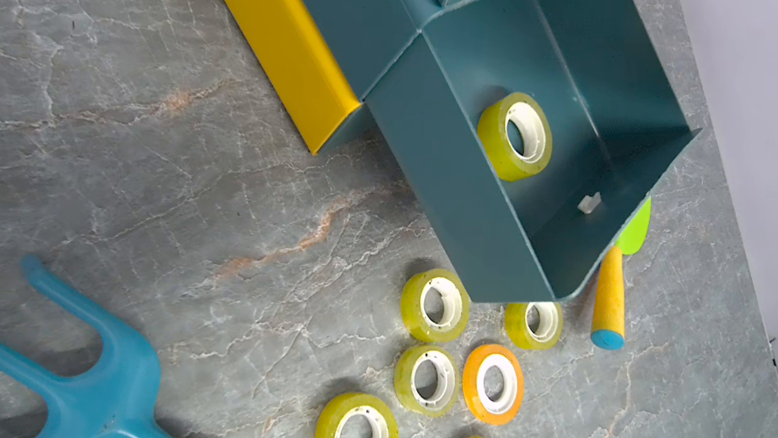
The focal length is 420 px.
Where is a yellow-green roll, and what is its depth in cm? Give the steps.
Location: (519, 110)
Edge pixels: (501, 100), (532, 175)
Size in pixels = √((532 - 501)² + (175 - 100)²) = 81 px
Real size ≈ 4.6 cm
Distance = focal length · real size / size in pixels = 420 · 4.6 / 81 = 23.9 cm
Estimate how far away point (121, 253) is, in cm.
22.9
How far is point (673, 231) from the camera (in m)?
0.493
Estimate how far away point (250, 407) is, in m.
0.244
